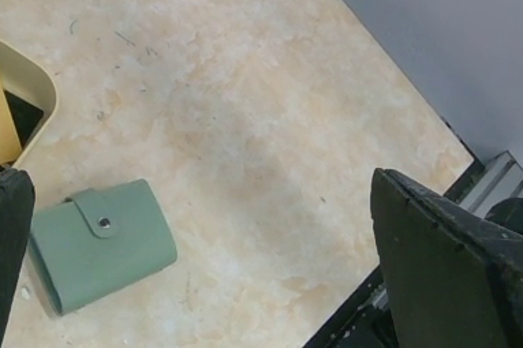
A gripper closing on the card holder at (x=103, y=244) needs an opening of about 0.11 m.
